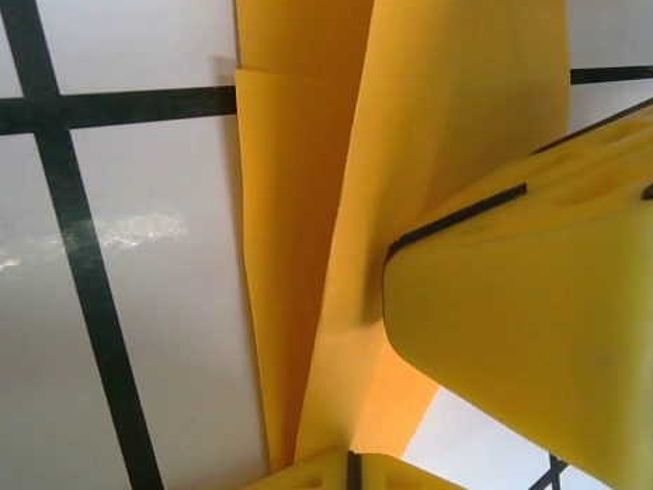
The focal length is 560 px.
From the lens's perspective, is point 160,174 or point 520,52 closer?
point 160,174

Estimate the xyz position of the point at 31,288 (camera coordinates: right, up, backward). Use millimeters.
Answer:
(-34, -5, -65)

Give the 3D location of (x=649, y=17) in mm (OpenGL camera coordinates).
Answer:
(102, 72, -175)

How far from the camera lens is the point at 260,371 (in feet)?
0.28

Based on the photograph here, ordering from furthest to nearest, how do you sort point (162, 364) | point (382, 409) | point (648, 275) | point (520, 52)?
point (520, 52)
point (382, 409)
point (162, 364)
point (648, 275)

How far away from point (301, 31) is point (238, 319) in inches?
1.79

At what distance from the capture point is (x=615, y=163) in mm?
71

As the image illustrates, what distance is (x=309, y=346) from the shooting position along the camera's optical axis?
90mm

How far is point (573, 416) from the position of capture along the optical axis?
0.203ft

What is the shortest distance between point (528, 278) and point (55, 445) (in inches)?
2.35

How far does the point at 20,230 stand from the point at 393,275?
4.7 centimetres

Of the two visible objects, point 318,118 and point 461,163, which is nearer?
point 318,118

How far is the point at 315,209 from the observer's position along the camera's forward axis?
0.09 meters

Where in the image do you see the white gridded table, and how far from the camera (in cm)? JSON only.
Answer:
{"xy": [13, 292], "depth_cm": 6.4}

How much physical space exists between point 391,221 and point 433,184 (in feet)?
0.07

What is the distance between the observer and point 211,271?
0.08 m

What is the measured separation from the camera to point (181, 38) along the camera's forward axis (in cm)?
7.7

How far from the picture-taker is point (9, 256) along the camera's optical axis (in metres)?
0.06
